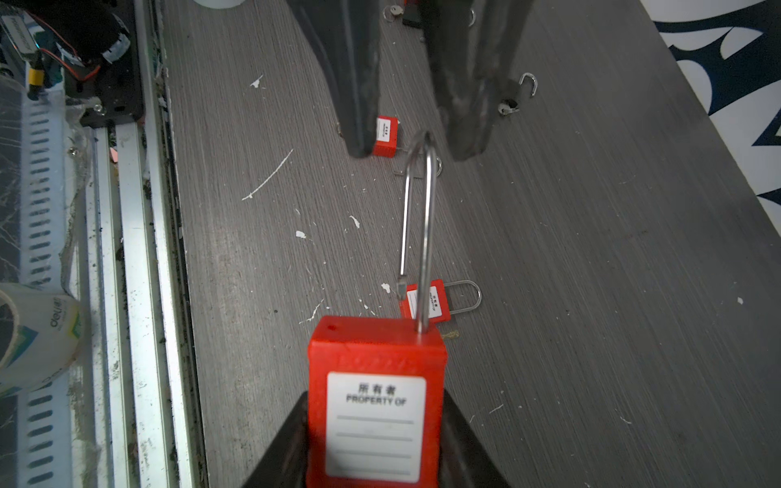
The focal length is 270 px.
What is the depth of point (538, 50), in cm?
39.3
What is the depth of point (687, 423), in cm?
28.4
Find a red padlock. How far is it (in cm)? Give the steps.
Location: (378, 361)
Opposite edges: (309, 390), (443, 392)
Size in pixels = √((443 - 309)² + (392 - 390)²) = 134 px
Physical size ≈ 3.7 cm
Distance from the camera = focal length × physical size / size in pixels = 270 × 3.7 / 134 = 7.5 cm
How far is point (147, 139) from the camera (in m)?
0.30
